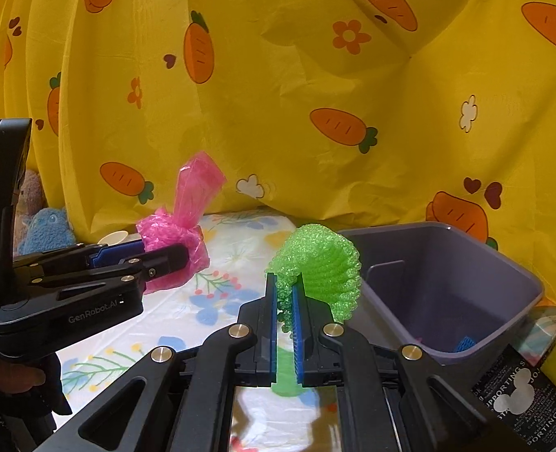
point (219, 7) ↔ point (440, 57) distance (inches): 19
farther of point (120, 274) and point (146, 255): point (146, 255)
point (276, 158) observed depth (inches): 22
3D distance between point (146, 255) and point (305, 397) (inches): 8
